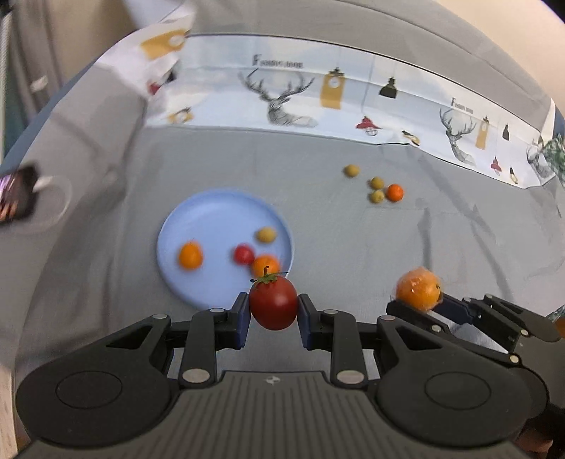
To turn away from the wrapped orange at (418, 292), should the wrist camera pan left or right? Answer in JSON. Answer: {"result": "left"}
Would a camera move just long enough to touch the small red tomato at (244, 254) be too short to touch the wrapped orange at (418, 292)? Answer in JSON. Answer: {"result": "no"}
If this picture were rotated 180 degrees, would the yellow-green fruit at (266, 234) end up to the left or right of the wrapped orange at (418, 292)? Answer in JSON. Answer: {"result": "right"}
